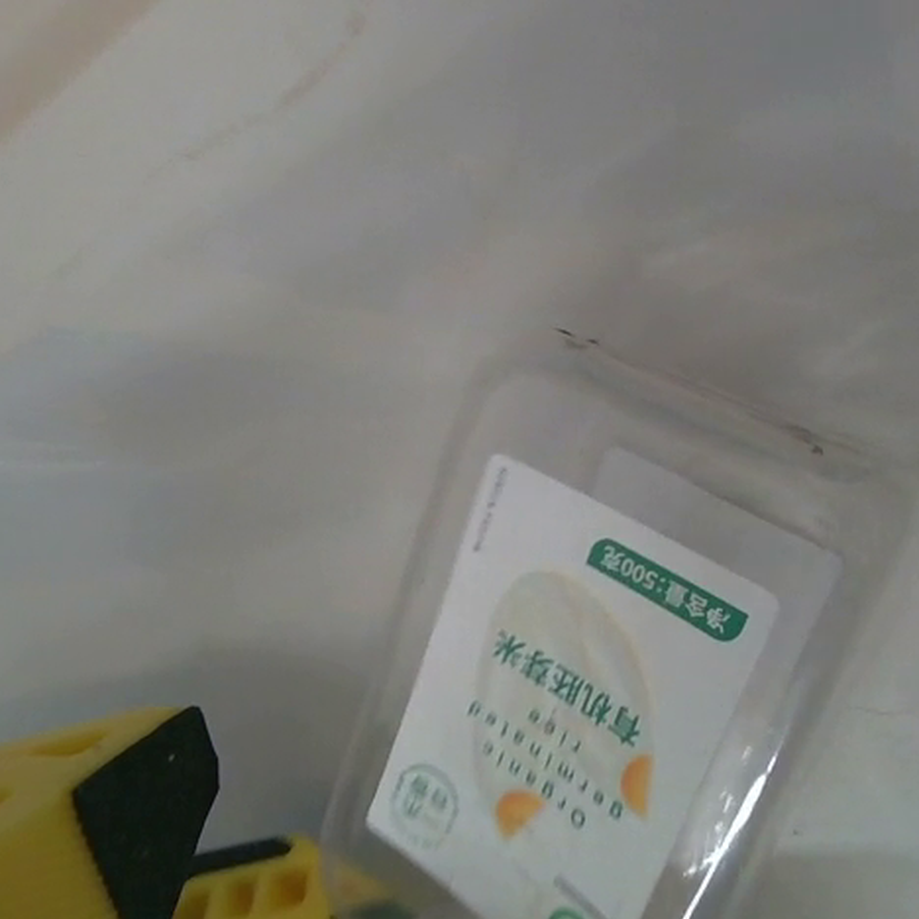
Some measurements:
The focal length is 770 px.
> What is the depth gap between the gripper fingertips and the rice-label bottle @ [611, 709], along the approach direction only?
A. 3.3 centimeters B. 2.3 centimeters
A
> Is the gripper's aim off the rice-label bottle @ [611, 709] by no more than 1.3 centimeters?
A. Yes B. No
B
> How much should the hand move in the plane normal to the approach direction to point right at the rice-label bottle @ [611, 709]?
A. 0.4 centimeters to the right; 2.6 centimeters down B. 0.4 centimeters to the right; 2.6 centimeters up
A
